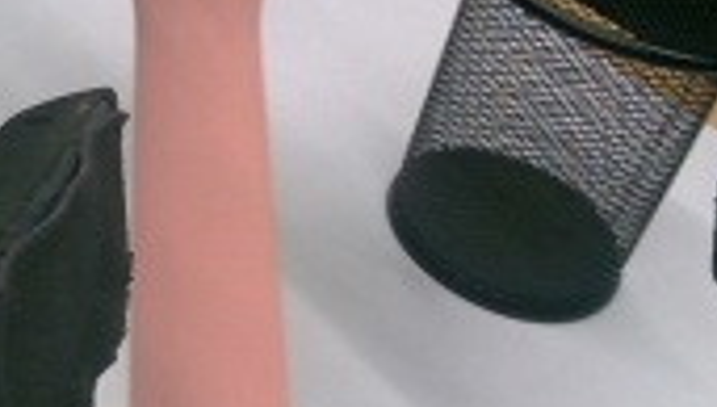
what is distance of the handle seen at (207, 279) to the camera -> 141 millimetres
Find the distance between the spot at (601, 350) and the camera. -> 288 millimetres
Tell me the distance from the viewpoint to the spot at (115, 27). -> 354 millimetres
Estimate how far from the lens the spot at (513, 199) is. -> 270 millimetres
Distance of the spot at (190, 362) from the lens? -> 144 millimetres
